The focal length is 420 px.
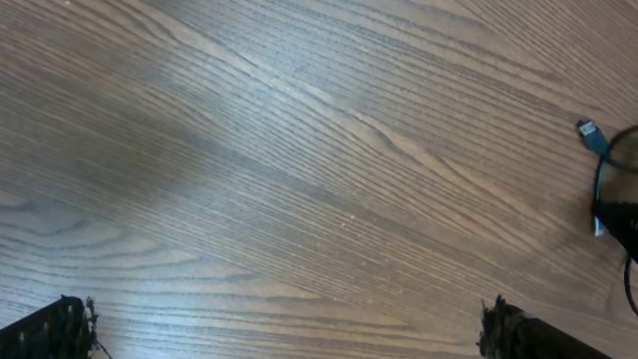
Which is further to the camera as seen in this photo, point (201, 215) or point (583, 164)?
point (583, 164)

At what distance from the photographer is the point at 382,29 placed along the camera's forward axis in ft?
1.125

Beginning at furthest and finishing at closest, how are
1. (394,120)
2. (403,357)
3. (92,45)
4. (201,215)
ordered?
(403,357) → (394,120) → (201,215) → (92,45)

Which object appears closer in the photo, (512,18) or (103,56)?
(103,56)

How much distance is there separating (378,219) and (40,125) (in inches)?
11.11

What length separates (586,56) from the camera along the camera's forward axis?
1.372 feet

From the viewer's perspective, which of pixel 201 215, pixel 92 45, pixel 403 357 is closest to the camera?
pixel 92 45

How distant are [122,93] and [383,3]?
8.50 inches

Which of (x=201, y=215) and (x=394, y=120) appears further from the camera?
(x=394, y=120)

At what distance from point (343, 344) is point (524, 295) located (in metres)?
0.214

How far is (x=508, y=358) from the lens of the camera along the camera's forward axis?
0.092m

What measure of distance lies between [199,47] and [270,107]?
0.070 metres

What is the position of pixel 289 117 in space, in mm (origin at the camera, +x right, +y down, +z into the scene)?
(-24, -50, 334)

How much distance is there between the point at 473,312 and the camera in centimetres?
45.0

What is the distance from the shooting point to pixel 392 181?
1.246ft

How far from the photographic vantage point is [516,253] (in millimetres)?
450

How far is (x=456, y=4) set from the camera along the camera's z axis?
0.359 metres

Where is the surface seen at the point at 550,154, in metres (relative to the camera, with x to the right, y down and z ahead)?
(0.235, -0.025, 0.434)

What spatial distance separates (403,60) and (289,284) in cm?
21.8

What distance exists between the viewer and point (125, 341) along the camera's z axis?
13.11 inches

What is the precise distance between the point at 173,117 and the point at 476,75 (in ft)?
0.880

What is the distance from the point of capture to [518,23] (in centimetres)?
38.5

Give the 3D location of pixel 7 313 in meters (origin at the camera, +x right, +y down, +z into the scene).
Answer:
(-0.236, 0.102, 0.297)
